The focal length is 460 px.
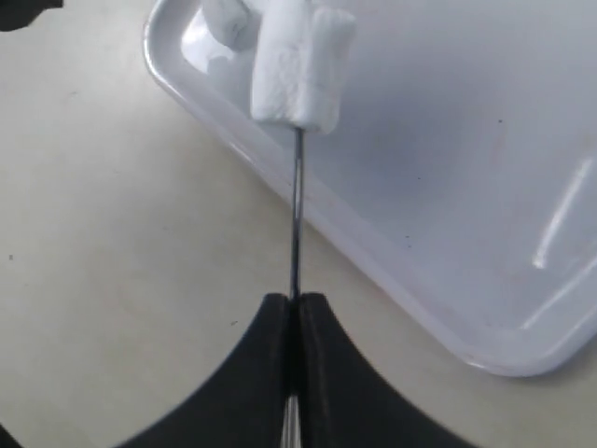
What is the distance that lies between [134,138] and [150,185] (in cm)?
3.0

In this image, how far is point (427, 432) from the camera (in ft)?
0.206

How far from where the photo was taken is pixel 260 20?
242 millimetres

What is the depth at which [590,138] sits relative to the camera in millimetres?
189

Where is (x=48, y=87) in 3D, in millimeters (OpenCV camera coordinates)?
(-162, -77, 303)

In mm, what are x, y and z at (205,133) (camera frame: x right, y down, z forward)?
(-51, -40, 255)

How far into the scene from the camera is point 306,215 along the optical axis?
0.750 ft

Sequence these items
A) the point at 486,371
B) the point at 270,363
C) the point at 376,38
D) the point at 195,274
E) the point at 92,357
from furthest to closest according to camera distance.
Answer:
1. the point at 92,357
2. the point at 195,274
3. the point at 376,38
4. the point at 486,371
5. the point at 270,363

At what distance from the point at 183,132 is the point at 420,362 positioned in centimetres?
17.2

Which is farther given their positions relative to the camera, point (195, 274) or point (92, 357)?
point (92, 357)

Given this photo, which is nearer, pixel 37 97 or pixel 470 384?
pixel 470 384

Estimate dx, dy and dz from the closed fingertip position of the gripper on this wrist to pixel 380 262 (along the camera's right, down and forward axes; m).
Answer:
(0.039, -0.005, 0.093)

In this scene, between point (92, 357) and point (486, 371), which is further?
point (92, 357)

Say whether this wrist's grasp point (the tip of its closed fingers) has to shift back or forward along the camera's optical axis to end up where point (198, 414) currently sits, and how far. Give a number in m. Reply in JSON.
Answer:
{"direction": "back", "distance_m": 0.054}

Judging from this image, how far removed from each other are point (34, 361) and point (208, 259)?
0.491ft

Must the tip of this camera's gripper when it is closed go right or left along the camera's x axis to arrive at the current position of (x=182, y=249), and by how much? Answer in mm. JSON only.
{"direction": "left", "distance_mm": 64}

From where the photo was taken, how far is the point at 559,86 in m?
0.194

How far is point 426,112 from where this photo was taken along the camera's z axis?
20.9 centimetres

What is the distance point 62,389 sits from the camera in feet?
0.955

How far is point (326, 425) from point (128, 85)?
0.847 ft

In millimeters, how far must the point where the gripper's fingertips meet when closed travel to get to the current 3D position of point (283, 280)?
114

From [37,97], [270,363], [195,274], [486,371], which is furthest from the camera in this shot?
[37,97]

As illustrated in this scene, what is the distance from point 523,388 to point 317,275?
100 millimetres

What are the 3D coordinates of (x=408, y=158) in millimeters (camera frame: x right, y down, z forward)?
(51, -22, 211)

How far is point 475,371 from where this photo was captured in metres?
0.199

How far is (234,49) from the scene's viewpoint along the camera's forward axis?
248 millimetres

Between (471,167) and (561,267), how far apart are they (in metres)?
0.054
